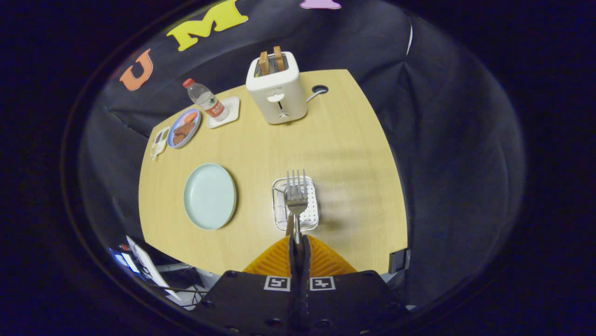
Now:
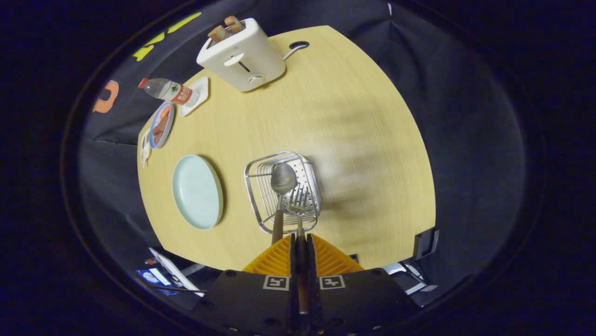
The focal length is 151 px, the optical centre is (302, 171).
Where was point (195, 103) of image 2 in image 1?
[223, 120]
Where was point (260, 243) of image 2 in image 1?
[258, 248]
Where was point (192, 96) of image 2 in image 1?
[223, 112]
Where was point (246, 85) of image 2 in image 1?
[275, 119]
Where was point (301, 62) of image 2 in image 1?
[319, 107]
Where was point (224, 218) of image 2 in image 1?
[230, 223]
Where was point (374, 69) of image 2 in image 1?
[376, 121]
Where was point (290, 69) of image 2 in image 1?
[310, 112]
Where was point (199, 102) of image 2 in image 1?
[227, 120]
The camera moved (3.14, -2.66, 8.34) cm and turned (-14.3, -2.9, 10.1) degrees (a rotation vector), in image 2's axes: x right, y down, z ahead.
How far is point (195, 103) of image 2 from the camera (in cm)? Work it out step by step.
In image 1: (223, 120)
Lens distortion: too large to triangulate
Estimated depth ≈ 32.0 cm
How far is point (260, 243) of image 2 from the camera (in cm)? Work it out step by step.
In image 1: (258, 248)
Lens distortion: too large to triangulate
Estimated depth ≈ 28.0 cm
